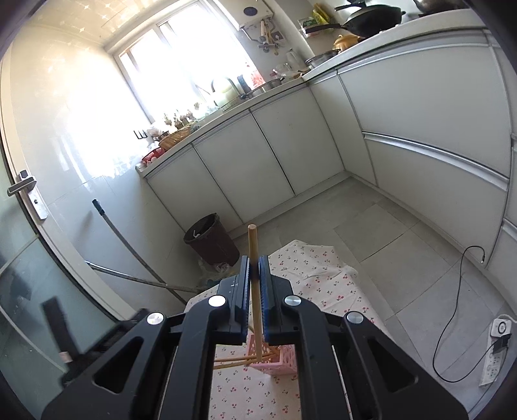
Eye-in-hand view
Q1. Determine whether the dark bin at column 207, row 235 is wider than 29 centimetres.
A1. Nope.

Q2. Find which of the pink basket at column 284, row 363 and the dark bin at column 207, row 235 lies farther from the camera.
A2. dark bin

